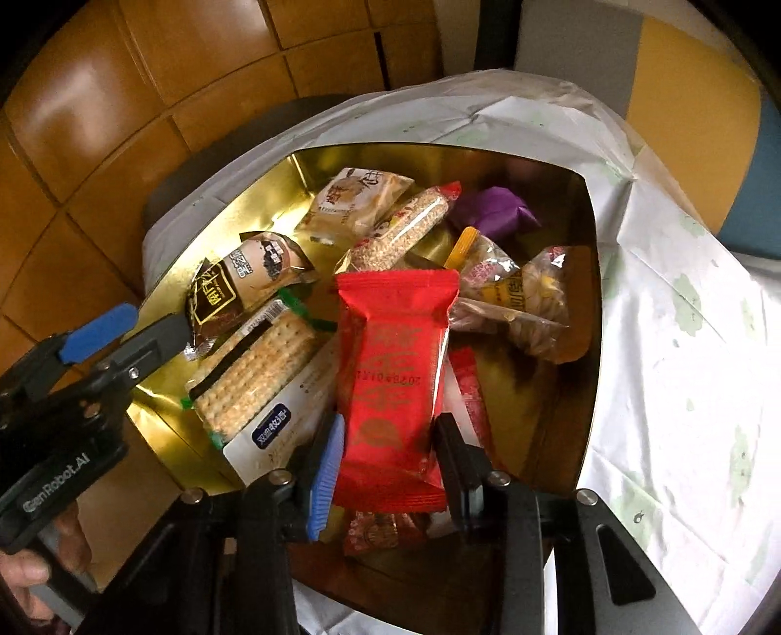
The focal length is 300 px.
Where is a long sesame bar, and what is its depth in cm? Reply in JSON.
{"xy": [405, 225], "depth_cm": 17.9}
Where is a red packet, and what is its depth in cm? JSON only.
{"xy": [396, 386], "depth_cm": 12.0}
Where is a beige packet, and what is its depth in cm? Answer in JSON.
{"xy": [357, 201], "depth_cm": 20.9}
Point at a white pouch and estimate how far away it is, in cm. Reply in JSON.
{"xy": [288, 415], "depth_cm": 15.5}
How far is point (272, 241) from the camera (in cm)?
20.3
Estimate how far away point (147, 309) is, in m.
0.170
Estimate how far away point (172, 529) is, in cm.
5.0
